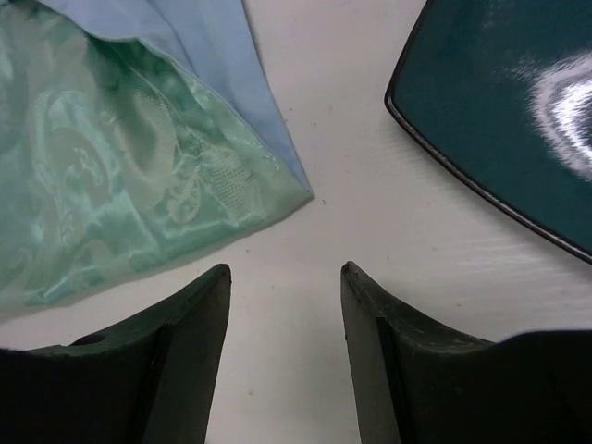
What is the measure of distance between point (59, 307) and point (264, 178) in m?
0.252

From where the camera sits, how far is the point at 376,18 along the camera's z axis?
0.189 metres

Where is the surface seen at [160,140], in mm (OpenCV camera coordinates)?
(-97, -59, 256)

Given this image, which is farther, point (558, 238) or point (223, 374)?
point (223, 374)

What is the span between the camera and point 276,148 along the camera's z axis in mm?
214

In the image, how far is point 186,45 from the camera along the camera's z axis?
0.249 m

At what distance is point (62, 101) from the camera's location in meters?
0.298

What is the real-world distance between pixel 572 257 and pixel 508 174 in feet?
0.148

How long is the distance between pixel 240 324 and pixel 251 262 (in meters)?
0.040

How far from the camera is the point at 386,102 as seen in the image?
0.548ft

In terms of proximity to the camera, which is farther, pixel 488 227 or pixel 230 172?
pixel 230 172

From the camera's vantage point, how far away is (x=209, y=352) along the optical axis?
0.110 m

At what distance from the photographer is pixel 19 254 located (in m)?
0.360

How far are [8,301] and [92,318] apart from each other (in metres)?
0.139

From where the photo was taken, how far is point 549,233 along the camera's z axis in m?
0.146

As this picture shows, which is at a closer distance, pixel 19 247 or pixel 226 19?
pixel 226 19

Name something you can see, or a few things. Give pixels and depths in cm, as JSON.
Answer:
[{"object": "dark teal plate", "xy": [499, 111], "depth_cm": 15.7}]

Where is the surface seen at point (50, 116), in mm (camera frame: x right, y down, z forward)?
(-216, -95, 315)
